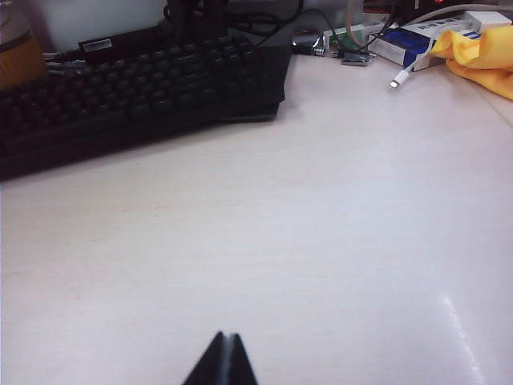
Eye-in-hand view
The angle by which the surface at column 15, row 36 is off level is 87°.
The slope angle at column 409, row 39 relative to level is 1°.
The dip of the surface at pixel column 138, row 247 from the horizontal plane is 0°.
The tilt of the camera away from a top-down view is 50°.
